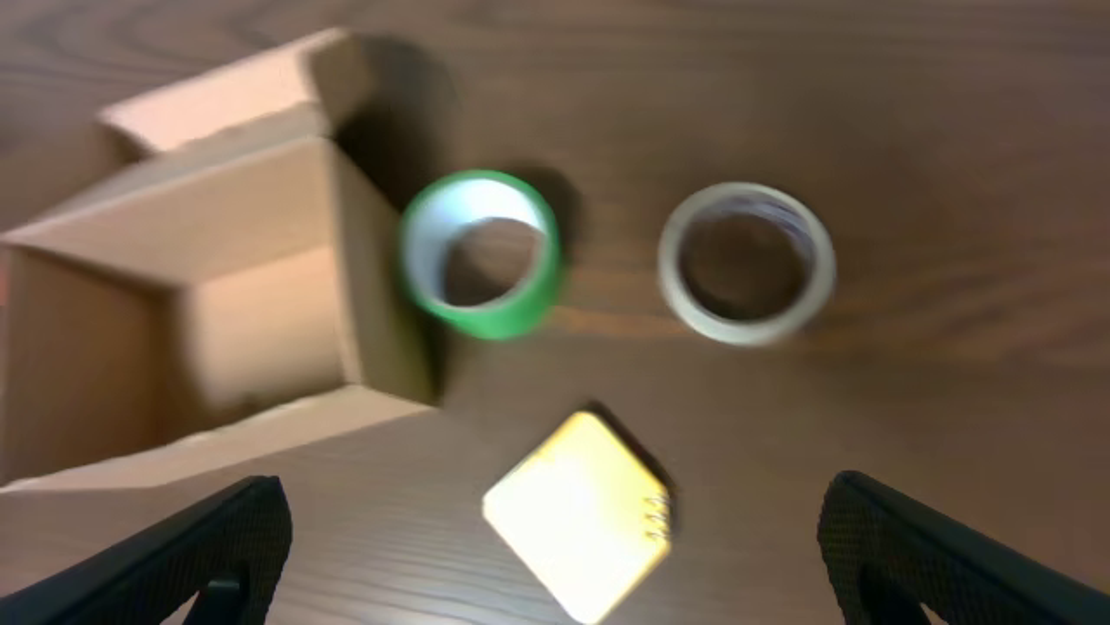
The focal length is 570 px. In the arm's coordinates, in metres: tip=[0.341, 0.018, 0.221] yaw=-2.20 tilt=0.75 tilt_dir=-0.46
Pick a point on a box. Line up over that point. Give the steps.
Box: pixel (205, 302)
Where the gripper would land: (613, 497)
Offset right in the image: about -0.276 m
Offset up in the image: about 0.122 m
Image right, in the arm's axes = (cos(yaw), sin(yaw)) = (cos(-2.20), sin(-2.20)) = (-0.589, -0.808)
Image up, in the arm's axes = (-sin(yaw), cos(yaw)) = (0.808, -0.589)
Move = offset right * image right + offset up * image up = -0.276 * (-0.589, -0.808) + 0.122 * (0.808, -0.589) = (0.261, 0.151) m
Goal = tip + move = (0.341, 0.018) + (0.261, 0.151) = (0.602, 0.169) m
Distance to move = sqrt(0.261^2 + 0.151^2) = 0.302 m
Lined up already (within 0.02 m)? 0.302 >= 0.02, so no
